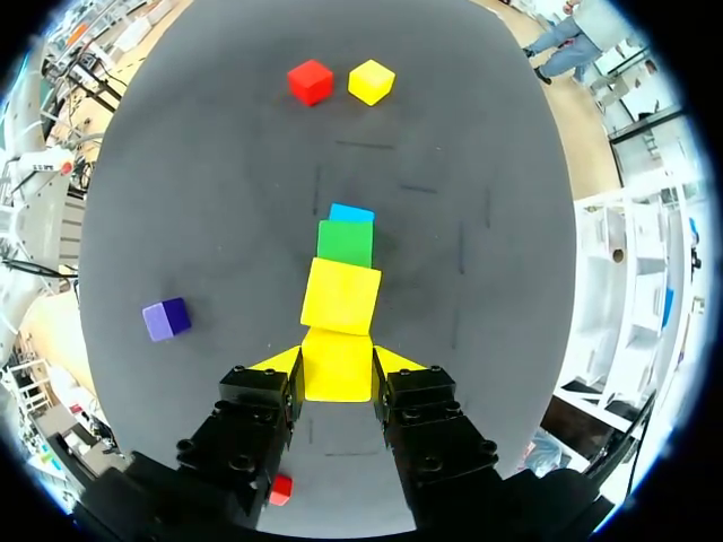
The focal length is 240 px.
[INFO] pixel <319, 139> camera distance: 19 cm.
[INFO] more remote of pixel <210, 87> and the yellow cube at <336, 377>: Pixel <210, 87>.
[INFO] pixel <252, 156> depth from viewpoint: 18 cm.
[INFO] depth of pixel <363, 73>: 16 cm.
